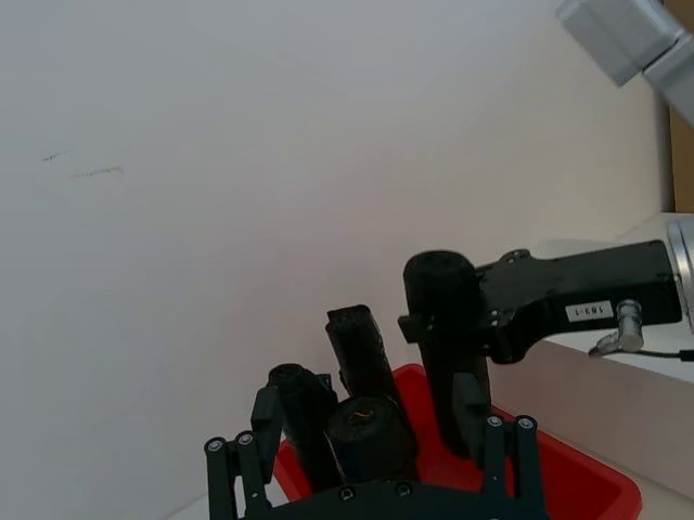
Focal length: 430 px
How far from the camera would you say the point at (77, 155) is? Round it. Approx. 0.37 meters
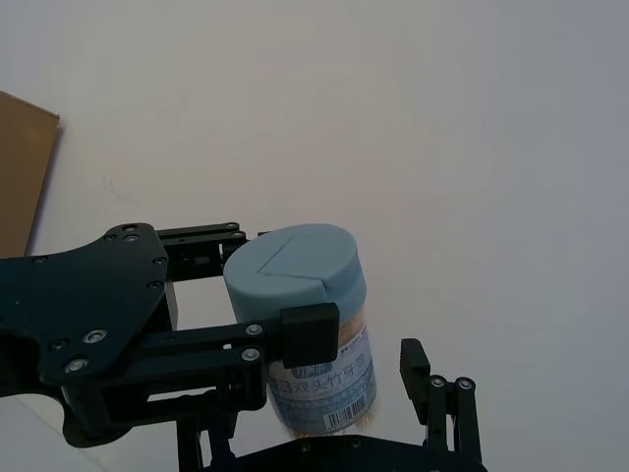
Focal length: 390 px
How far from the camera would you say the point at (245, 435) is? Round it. Approx. 0.45 meters
